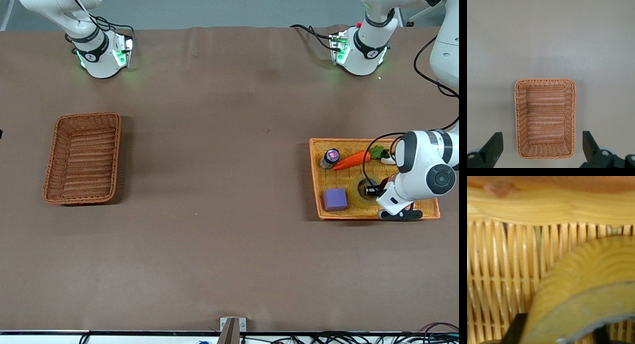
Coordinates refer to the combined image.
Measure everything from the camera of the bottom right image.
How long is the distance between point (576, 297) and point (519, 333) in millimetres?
57

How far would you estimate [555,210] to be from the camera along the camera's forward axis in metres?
0.115

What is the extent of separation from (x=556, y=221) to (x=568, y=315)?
5.4 centimetres

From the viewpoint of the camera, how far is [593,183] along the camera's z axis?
0.076m

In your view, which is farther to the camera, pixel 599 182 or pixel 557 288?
pixel 557 288

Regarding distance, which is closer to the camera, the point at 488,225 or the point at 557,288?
the point at 557,288

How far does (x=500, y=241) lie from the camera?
5.83 inches

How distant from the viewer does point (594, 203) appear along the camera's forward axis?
9.7cm

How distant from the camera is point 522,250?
5.91 inches

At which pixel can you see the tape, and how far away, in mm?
[629, 277], 99 mm

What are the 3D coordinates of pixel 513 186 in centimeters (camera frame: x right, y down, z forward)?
(-1.1, -2.2, 8.1)

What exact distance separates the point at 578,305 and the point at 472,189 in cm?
5.4

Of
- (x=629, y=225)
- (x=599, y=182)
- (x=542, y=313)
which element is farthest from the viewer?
(x=629, y=225)

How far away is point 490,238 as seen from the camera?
0.148 m

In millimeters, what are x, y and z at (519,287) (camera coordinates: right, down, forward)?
(-18, 16, 158)

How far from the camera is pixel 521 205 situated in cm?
10.5

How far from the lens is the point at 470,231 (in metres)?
0.147

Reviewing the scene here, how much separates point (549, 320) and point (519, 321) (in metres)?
0.056
